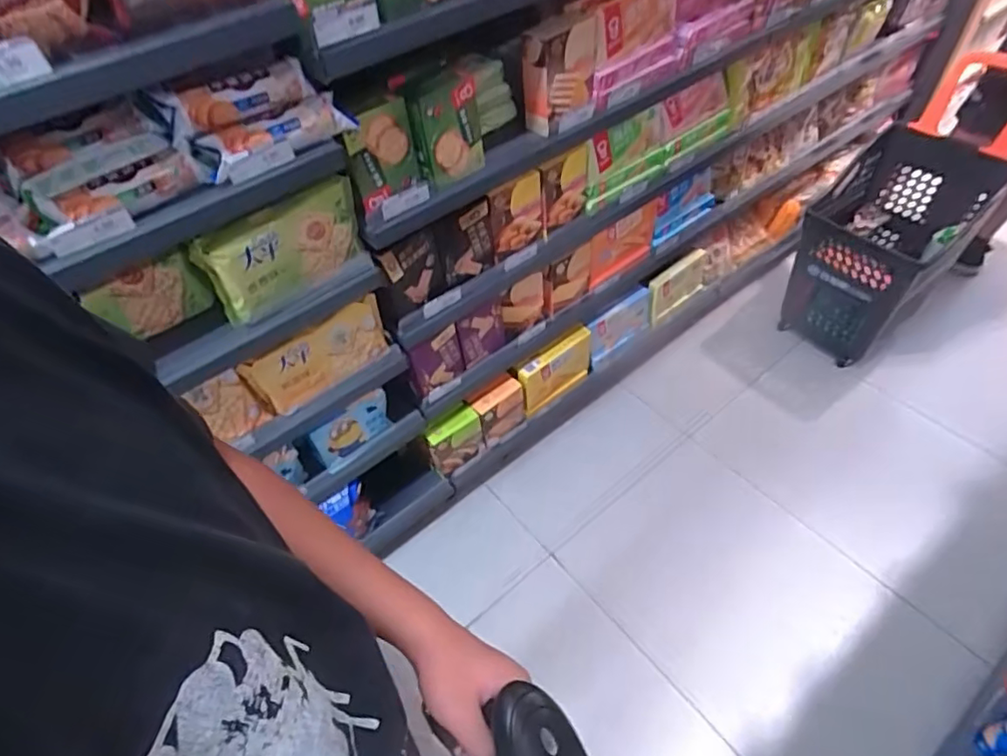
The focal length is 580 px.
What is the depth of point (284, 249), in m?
0.93
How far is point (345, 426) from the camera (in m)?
1.30
